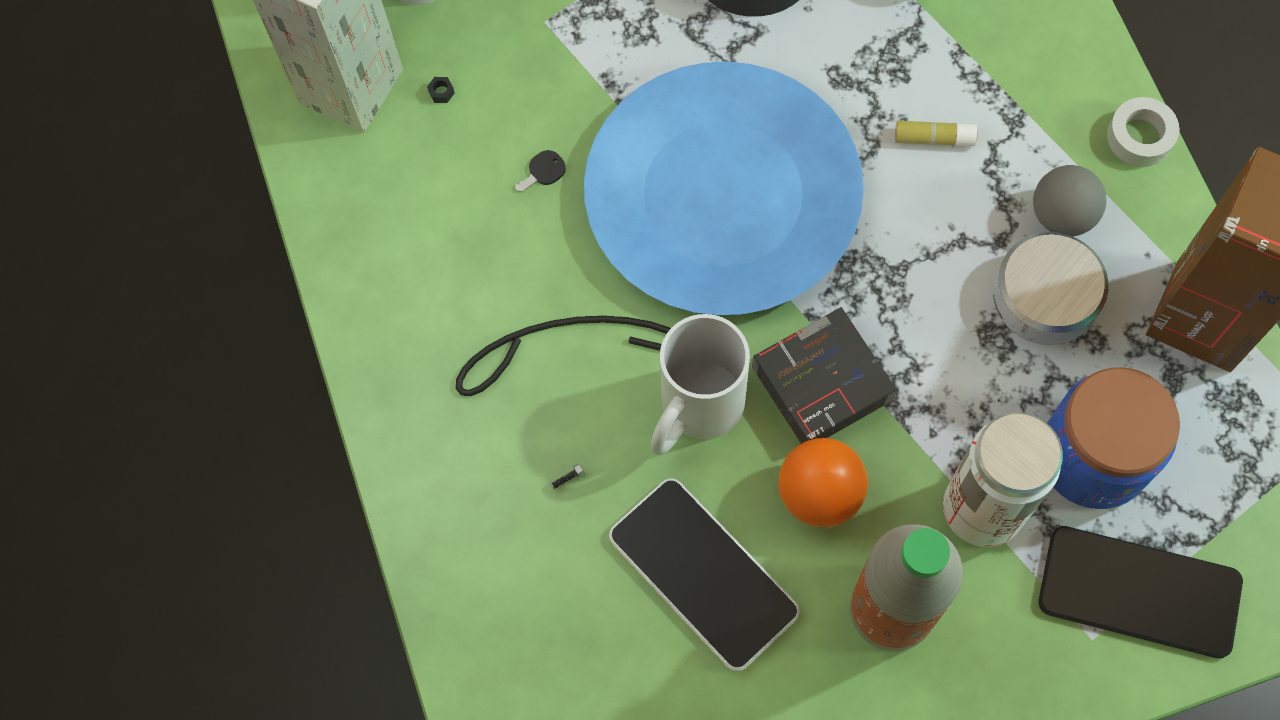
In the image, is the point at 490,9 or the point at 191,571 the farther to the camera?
the point at 191,571

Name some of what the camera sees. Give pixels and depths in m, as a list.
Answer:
- phone (1141, 592): 1.258 m
- can (1050, 288): 1.313 m

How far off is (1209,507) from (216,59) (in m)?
1.431

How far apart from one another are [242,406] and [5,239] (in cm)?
38.7

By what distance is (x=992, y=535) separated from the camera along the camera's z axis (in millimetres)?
1241

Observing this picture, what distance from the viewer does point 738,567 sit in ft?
4.174

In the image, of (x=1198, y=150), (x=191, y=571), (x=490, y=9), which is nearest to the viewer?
(x=490, y=9)

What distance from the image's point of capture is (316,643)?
1.938m

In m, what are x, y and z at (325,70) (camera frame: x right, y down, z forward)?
(-0.247, -0.227, 1.327)

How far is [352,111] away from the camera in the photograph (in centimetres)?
137.9

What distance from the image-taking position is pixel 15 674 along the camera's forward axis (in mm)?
1934

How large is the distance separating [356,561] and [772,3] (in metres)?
0.882

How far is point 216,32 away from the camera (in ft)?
7.254

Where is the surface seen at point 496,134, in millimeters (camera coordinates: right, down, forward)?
(-120, -188, 1409)

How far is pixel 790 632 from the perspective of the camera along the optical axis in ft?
4.144

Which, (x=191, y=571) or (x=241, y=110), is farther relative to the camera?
(x=241, y=110)

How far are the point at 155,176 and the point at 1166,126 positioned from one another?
1295 millimetres

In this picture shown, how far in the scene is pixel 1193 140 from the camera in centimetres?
212.3
